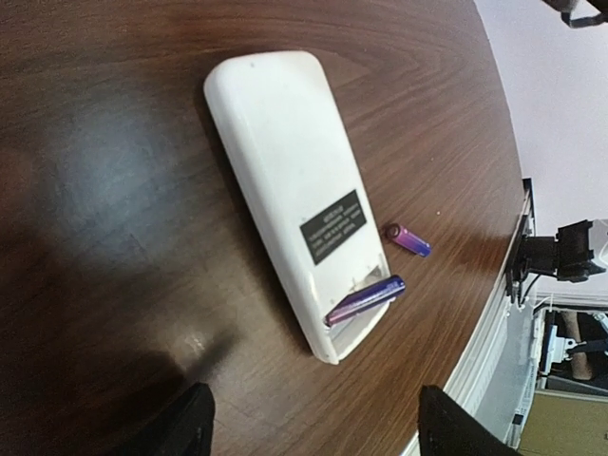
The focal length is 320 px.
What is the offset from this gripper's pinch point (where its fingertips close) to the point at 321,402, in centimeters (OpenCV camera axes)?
(0.4, 3.1, 5.5)

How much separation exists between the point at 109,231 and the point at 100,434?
0.228ft

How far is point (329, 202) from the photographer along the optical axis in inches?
4.97

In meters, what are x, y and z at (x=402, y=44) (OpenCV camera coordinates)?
(0.070, -0.151, 0.212)

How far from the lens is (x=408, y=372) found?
208 millimetres

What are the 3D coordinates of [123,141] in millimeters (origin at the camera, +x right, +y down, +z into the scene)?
(-61, -31, 88)

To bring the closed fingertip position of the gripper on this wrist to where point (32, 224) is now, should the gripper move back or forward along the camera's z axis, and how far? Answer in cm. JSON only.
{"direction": "back", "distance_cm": 2.4}

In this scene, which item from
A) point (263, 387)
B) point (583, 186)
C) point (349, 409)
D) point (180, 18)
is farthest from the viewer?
point (583, 186)

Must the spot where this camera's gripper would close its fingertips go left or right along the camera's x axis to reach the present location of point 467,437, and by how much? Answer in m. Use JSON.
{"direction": "right", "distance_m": 0.036}

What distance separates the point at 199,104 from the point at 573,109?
0.675 m

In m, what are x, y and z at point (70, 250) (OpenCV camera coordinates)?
(-0.072, 0.004, 0.077)

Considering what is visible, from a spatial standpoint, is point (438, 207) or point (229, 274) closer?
point (229, 274)

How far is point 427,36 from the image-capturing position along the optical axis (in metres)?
0.248

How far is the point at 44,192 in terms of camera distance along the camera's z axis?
7.1cm

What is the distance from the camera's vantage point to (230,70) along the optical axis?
0.095 meters

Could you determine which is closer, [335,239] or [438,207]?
[335,239]

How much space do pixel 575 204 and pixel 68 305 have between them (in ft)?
2.636

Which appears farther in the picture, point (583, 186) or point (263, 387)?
point (583, 186)

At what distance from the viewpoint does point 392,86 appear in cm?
19.7

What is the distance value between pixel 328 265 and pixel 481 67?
0.433m

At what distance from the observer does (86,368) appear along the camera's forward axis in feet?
0.256

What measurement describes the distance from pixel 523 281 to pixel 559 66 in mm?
413

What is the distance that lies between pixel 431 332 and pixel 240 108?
0.700 ft

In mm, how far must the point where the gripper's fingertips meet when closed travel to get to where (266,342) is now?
40

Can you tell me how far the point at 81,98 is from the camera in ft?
0.251

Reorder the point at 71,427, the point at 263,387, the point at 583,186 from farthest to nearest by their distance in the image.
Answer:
the point at 583,186 → the point at 263,387 → the point at 71,427

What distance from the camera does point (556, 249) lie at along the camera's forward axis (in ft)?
1.333
